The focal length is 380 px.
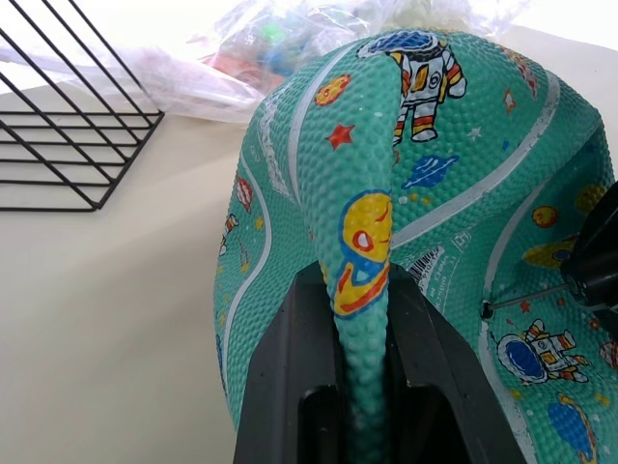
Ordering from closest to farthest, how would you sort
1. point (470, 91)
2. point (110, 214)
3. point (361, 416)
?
point (361, 416) → point (470, 91) → point (110, 214)

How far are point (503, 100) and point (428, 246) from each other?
0.044m

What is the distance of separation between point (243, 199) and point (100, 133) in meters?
0.307

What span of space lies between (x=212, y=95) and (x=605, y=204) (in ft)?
1.146

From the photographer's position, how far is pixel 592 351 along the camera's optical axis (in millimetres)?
133

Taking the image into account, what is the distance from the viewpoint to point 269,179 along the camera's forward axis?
0.117 meters

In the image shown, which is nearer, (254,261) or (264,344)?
(264,344)

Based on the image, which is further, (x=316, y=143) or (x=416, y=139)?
(x=416, y=139)

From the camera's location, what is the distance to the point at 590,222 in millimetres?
123

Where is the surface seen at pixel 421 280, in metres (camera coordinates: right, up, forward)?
(0.037, -0.014, 0.120)

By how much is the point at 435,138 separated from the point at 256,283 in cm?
6.5

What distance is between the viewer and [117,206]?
12.18 inches

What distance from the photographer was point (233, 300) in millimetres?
124

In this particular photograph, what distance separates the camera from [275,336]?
6.4cm

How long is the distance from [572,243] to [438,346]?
113 millimetres

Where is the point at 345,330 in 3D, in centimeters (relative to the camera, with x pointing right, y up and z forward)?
(0.7, -1.6, 6.3)

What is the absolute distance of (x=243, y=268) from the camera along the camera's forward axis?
12.7cm

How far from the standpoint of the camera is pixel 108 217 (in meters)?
0.301

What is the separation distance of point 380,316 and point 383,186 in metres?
0.022

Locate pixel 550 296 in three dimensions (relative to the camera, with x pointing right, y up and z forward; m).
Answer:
(0.093, -0.023, 0.143)

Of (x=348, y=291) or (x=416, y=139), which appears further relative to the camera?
(x=416, y=139)

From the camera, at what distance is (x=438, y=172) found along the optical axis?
0.100 m

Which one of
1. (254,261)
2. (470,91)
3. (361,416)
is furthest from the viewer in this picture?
(254,261)
